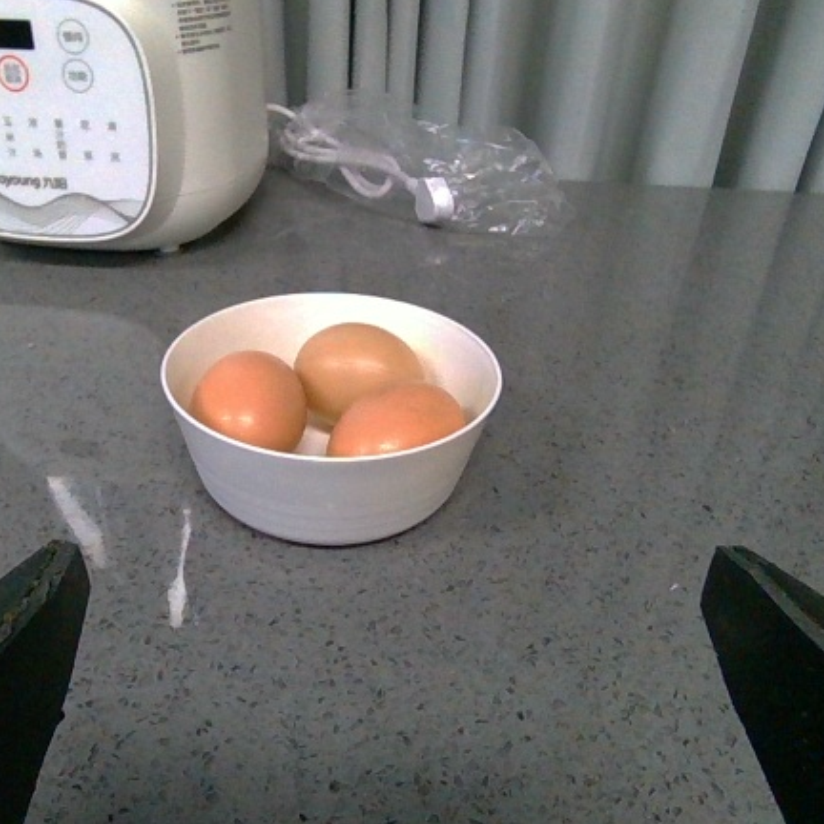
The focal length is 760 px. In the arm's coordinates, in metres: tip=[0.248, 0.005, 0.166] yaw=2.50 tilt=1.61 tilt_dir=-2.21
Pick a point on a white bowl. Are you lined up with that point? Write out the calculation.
White bowl: at (338, 481)
Where the gripper would land if lowered straight down: below the picture
Offset right in the picture: about -0.004 m
Offset up in the picture: about 0.107 m
Picture right, in the arm's axes = (cos(yaw), sin(yaw)) = (cos(2.50), sin(2.50)) = (-0.801, 0.598)
Picture up, in the arm's axes = (-sin(yaw), cos(yaw)) = (-0.598, -0.801)
Move = offset right * picture right + offset up * picture up = -0.004 * (-0.801, 0.598) + 0.107 * (-0.598, -0.801) = (-0.061, -0.088) m
New position = tip + move = (0.248, 0.005) + (-0.061, -0.088) = (0.187, -0.083) m
Distance to move = sqrt((-0.061)^2 + (-0.088)^2) = 0.107 m
Lined up (within 0.02 m)? 0.107 >= 0.02, so no
